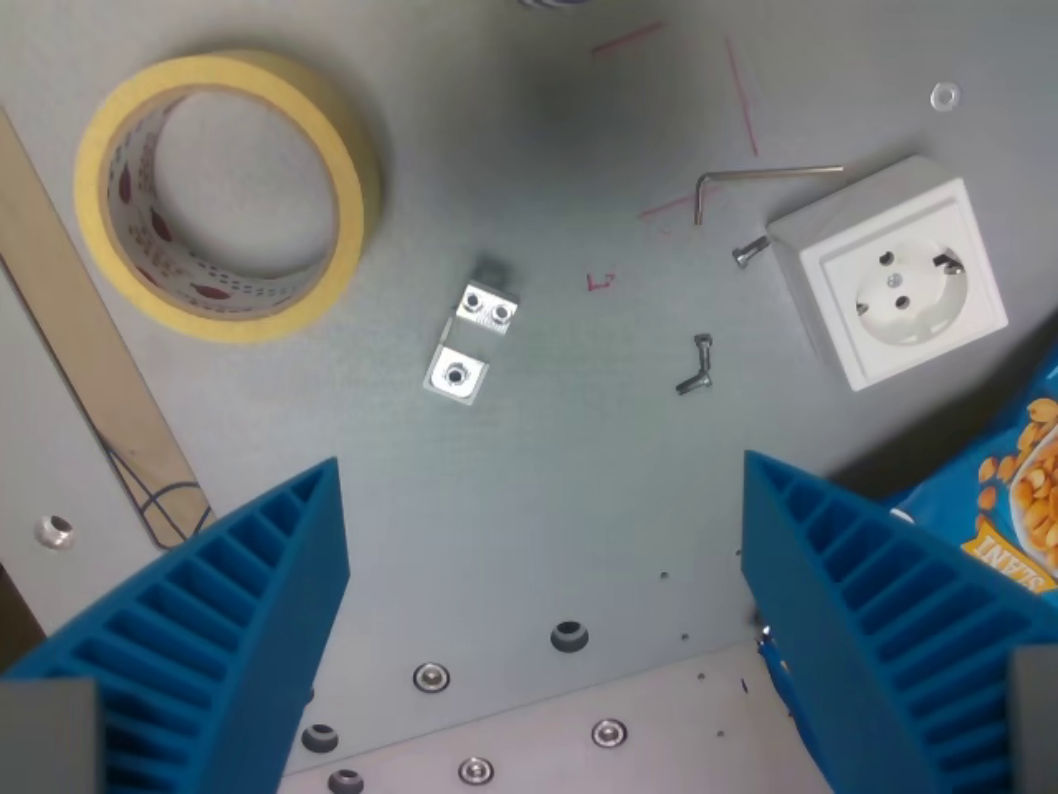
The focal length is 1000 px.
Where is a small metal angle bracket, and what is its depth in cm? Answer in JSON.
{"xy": [471, 344], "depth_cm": 39.1}
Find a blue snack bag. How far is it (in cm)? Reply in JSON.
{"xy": [1017, 497], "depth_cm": 40.3}
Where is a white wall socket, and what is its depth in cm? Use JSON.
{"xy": [890, 270], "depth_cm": 36.2}
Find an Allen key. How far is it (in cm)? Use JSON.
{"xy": [751, 176], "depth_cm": 39.2}
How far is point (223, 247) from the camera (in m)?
0.399
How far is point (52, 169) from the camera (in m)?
0.390
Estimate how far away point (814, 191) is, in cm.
39.4
